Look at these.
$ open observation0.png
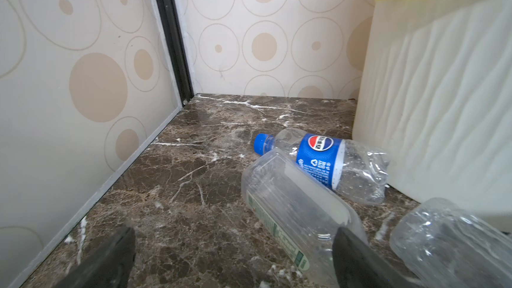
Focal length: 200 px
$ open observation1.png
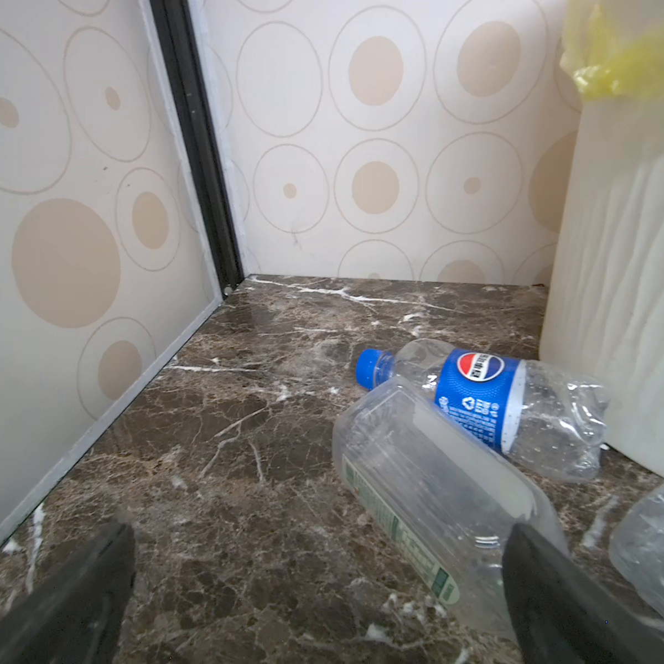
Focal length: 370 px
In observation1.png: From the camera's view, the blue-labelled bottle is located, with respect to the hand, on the right.
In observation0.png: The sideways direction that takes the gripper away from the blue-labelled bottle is left.
